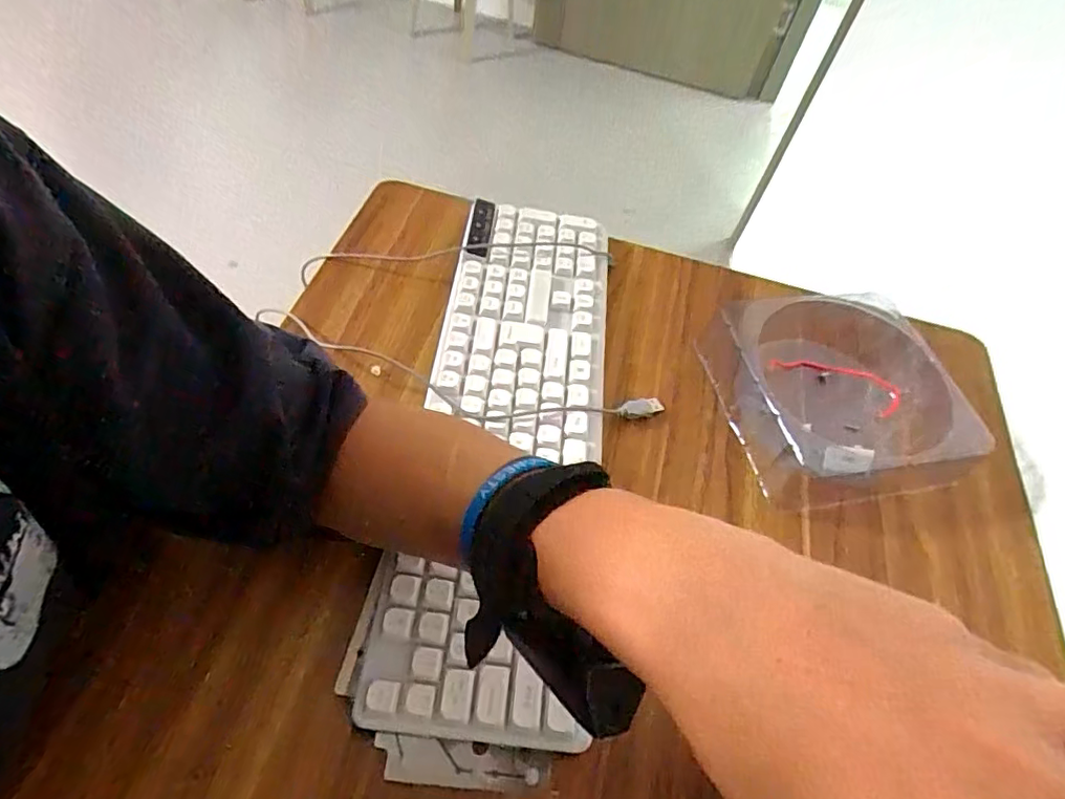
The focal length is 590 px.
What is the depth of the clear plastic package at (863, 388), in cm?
47.9
